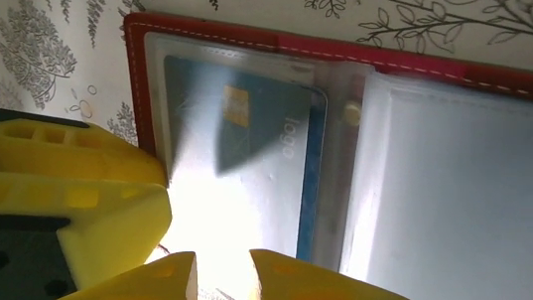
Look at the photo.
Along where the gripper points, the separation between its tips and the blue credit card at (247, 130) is 1.5 inches.
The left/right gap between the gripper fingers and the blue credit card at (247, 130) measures 0.3 inches right.
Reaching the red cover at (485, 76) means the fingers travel 2.0 inches right, 1.9 inches up and 0.1 inches forward.
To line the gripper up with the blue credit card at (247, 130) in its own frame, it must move 0.7 inches up.
